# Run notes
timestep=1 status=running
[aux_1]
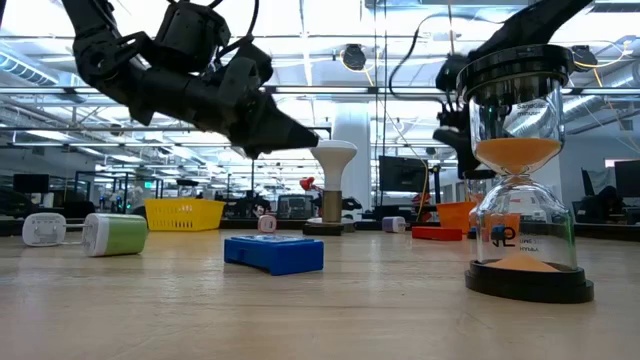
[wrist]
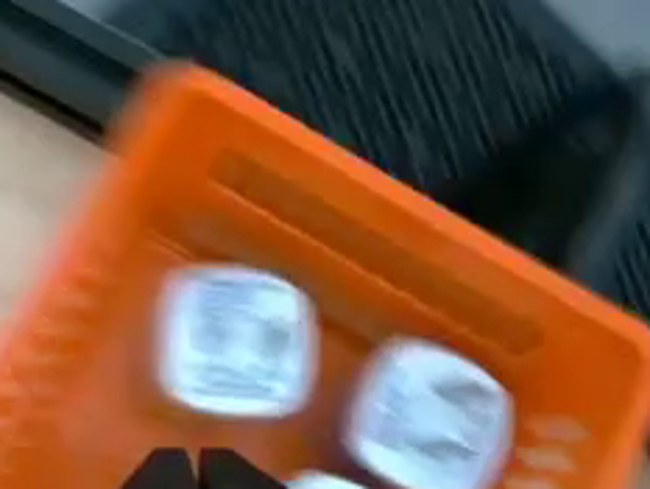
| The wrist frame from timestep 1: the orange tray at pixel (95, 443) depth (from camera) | 20.6 cm |
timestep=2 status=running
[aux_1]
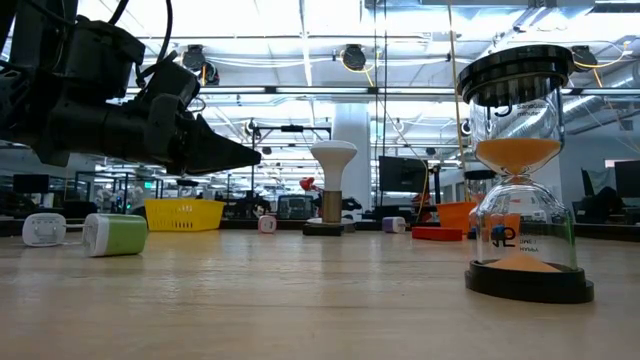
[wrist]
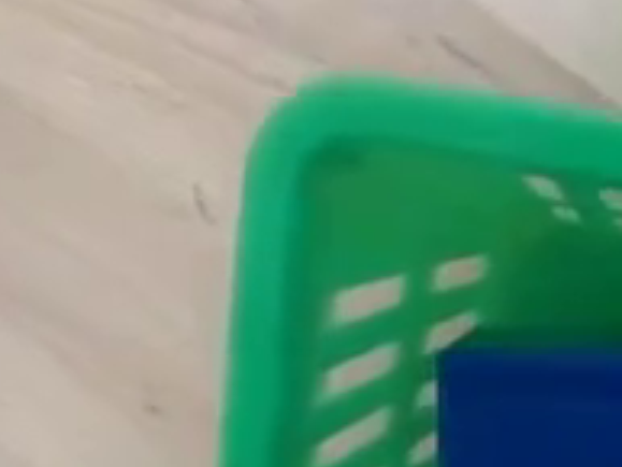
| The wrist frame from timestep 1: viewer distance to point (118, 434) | 20.8 cm |
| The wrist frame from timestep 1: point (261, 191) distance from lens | 19.8 cm |
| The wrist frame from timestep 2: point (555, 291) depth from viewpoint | 13.6 cm |
